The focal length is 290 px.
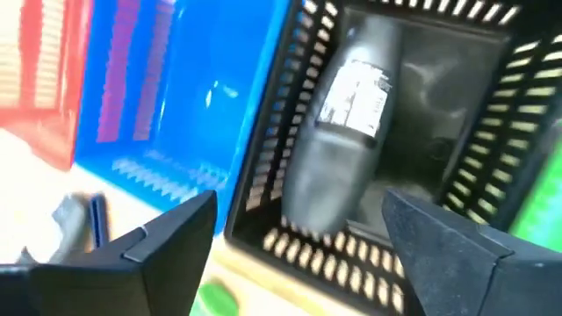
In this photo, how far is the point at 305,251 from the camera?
15.2cm

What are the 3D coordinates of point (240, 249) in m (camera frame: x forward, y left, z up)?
(0.150, 0.021, -0.048)

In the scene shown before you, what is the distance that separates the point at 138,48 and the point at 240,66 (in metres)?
0.068

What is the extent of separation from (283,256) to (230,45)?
138 millimetres

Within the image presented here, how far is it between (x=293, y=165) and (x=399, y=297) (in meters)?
0.082

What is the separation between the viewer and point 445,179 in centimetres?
15.9

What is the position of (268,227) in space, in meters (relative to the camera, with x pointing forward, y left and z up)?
(0.161, 0.007, -0.039)

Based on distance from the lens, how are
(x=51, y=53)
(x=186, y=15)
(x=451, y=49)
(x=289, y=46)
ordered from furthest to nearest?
(x=51, y=53), (x=186, y=15), (x=451, y=49), (x=289, y=46)

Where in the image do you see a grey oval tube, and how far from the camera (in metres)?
(352,132), 0.136 metres

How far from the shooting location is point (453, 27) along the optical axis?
0.483ft

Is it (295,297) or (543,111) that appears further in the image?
(295,297)

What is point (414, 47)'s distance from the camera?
155mm

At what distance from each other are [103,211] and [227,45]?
0.596 feet

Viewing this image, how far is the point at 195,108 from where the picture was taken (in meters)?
0.208

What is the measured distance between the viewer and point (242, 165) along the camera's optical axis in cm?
13.9

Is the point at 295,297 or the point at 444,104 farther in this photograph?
the point at 295,297

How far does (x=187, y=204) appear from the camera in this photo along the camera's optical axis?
9.1 cm

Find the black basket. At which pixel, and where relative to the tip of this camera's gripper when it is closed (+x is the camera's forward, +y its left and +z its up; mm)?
[475,132], offset (39, -91, 32)

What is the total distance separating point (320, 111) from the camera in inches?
5.61
